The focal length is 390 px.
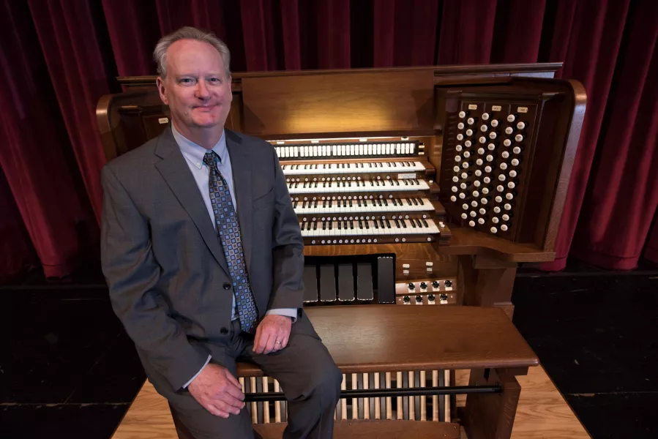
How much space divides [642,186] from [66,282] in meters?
4.97

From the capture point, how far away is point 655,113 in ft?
9.60

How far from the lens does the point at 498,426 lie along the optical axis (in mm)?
1641

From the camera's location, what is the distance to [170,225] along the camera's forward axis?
1327mm

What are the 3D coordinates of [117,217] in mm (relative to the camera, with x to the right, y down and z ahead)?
(-699, -6, 1281)

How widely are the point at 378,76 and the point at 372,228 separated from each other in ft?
2.99

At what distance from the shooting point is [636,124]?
3055 mm

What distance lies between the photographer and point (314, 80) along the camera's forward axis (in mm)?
2316

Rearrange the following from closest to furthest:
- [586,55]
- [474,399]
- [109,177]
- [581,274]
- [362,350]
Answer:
1. [109,177]
2. [362,350]
3. [474,399]
4. [586,55]
5. [581,274]

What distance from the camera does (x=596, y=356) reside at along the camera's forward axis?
2.48 m

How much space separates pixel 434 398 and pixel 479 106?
1560 millimetres

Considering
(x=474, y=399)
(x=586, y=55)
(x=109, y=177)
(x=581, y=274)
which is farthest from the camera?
(x=581, y=274)

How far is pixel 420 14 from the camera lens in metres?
2.71

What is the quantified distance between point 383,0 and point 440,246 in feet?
5.49

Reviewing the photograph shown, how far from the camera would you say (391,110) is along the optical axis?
2312mm

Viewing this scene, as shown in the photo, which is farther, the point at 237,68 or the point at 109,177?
the point at 237,68

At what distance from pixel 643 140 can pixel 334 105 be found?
253 centimetres

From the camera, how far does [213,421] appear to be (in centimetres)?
134

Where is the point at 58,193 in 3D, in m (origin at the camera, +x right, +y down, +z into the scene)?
(-2.39, -0.23, 3.43)

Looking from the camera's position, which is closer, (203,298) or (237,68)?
(203,298)

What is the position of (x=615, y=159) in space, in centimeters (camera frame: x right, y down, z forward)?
(227, -48, 308)

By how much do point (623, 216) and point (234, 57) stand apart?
3.43 m

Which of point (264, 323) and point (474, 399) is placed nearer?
point (264, 323)
